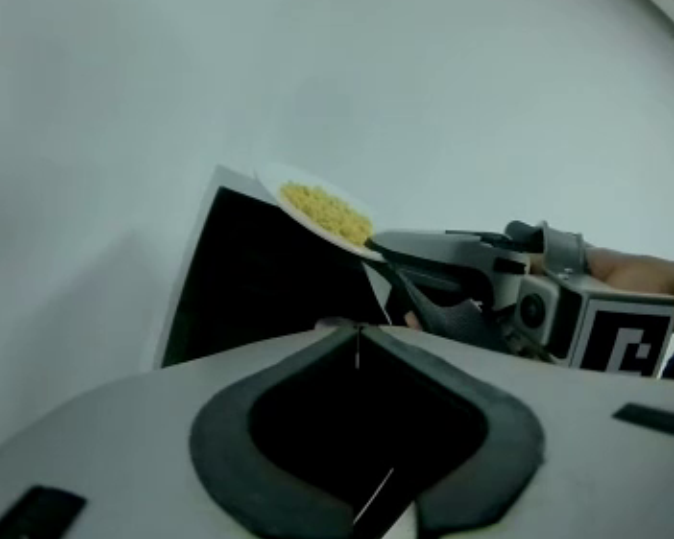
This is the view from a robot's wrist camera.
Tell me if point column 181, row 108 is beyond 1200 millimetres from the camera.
No
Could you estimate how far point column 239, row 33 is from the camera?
Around 648 millimetres
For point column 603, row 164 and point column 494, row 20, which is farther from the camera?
Point column 603, row 164
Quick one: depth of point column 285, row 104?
Around 894 millimetres
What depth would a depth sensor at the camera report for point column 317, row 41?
Around 827 millimetres
